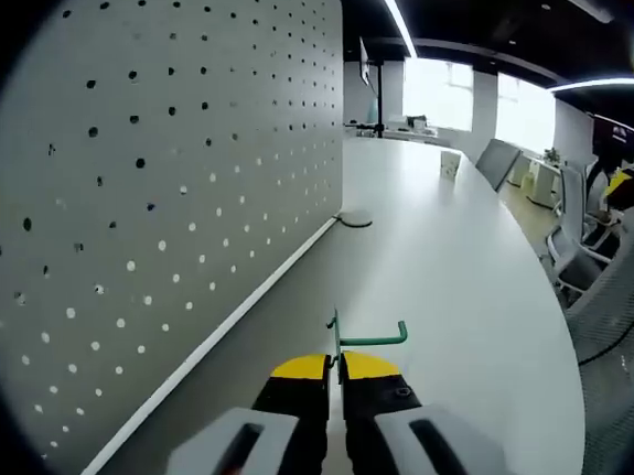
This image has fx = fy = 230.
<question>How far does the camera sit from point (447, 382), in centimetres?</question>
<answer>12.9 centimetres.</answer>
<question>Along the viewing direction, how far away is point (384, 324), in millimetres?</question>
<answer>189 millimetres.</answer>
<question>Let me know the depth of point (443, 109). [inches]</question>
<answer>168.1 inches.</answer>
